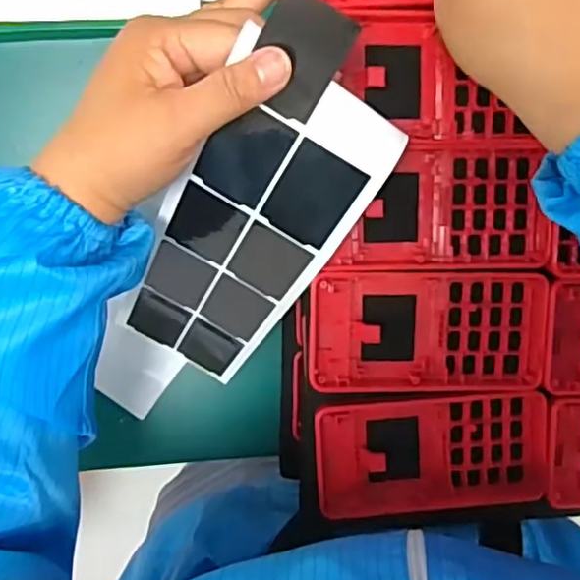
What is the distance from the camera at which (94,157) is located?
256 mm

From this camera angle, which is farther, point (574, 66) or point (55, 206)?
point (55, 206)

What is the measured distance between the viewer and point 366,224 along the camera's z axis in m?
0.325

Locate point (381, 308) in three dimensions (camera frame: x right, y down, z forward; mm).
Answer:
(48, 10, 332)

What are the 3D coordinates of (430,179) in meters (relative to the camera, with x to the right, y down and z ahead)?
(0.072, -0.057, 0.325)

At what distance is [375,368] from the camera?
33.4 centimetres

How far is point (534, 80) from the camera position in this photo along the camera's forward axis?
0.247 m

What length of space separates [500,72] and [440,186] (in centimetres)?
7.8

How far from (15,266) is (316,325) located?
5.72 inches

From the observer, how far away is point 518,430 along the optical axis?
0.347m

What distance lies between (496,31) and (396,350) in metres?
0.161

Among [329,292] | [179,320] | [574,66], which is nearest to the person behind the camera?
[574,66]

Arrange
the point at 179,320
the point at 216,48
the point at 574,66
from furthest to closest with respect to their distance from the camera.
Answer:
1. the point at 179,320
2. the point at 216,48
3. the point at 574,66

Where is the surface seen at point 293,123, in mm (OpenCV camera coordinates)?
(1, -72, 273)

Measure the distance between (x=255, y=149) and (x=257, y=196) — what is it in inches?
0.91

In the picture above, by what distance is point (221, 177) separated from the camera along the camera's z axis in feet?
0.970

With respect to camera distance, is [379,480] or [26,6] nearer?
[379,480]

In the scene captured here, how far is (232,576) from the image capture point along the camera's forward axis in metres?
0.248

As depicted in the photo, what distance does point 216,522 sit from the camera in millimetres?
393

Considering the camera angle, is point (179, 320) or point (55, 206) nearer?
point (55, 206)

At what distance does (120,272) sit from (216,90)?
88 millimetres

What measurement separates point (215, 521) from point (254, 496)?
3.2 cm

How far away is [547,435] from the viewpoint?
0.337 m
